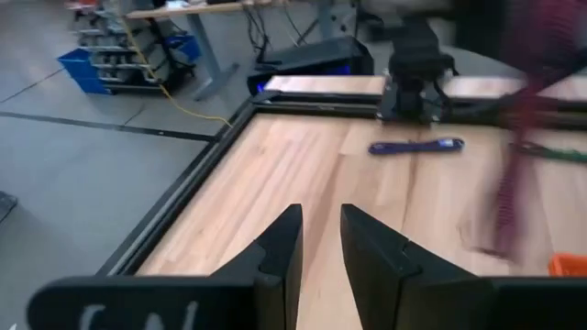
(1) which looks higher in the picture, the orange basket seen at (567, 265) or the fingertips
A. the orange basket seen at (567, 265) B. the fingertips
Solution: B
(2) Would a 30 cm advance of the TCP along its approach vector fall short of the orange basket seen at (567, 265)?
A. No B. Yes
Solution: A
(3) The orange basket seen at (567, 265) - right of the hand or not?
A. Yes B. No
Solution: A
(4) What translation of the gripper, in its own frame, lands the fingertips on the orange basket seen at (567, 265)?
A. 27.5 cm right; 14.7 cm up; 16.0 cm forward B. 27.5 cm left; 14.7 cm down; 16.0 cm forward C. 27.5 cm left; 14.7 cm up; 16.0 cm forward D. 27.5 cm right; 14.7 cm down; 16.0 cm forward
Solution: D
